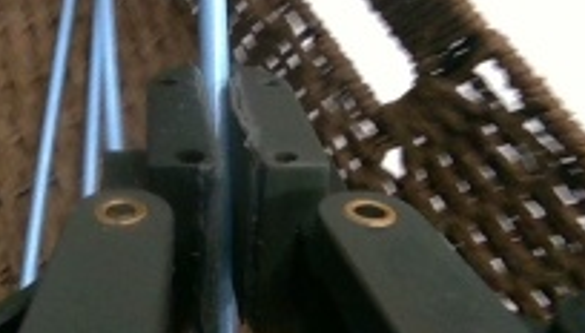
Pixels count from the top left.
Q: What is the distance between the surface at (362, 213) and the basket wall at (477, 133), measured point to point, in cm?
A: Straight line: 14.1 cm.
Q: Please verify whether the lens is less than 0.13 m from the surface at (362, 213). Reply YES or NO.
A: YES
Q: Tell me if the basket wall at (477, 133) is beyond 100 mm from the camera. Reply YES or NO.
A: YES
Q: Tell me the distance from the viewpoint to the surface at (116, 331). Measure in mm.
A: Looks like 58 mm.
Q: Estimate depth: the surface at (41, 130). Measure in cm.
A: The camera is 22.3 cm from the surface at (41, 130).
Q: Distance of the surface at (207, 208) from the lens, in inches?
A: Its depth is about 3.6 in.
